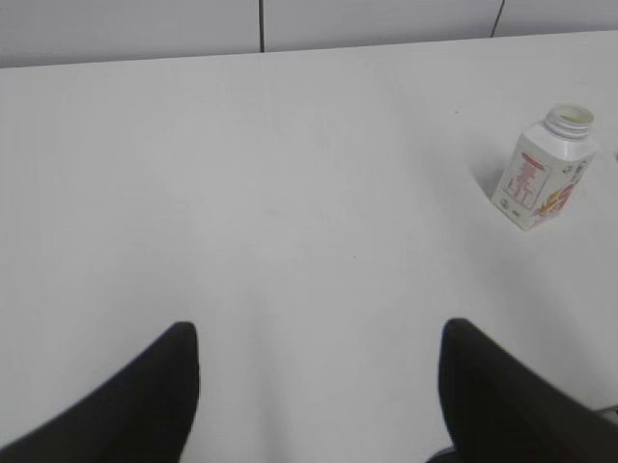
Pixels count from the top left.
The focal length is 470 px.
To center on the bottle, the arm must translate right.
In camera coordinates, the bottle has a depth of 38.4 centimetres.
